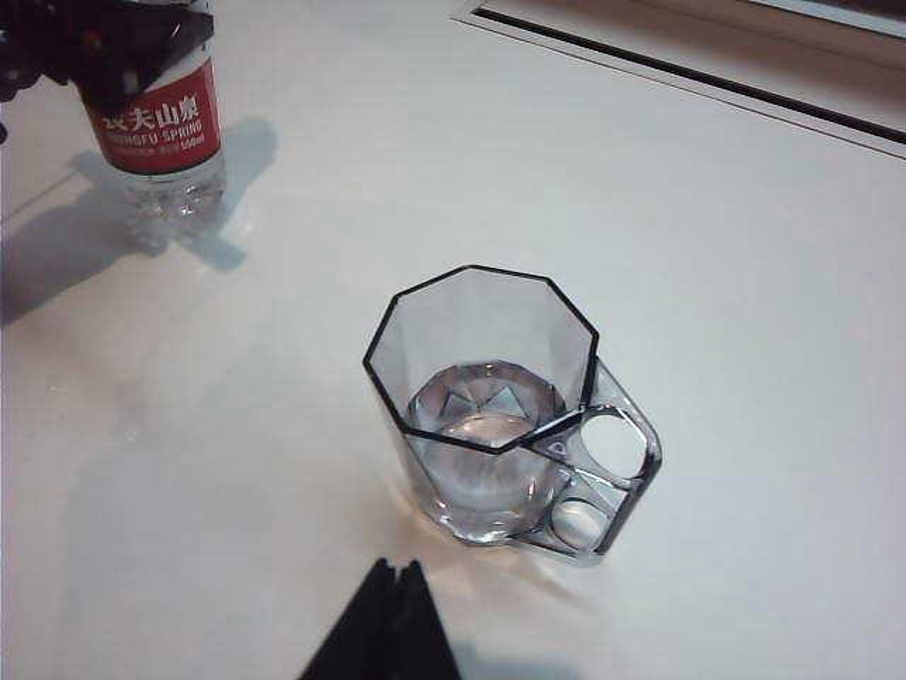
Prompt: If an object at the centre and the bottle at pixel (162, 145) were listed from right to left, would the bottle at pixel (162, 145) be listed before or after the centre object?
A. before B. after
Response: B.

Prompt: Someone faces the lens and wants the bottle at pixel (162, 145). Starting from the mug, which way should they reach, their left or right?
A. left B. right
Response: B.

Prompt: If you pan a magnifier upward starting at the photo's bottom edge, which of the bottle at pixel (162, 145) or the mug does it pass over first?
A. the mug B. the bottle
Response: A.

